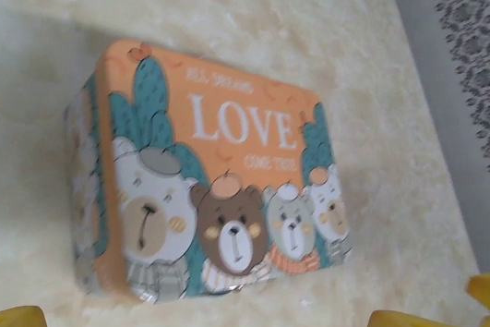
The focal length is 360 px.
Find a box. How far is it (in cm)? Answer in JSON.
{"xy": [209, 174], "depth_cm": 19.3}
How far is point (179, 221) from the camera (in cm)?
17.6
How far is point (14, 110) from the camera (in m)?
0.211
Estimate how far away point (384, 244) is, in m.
0.427
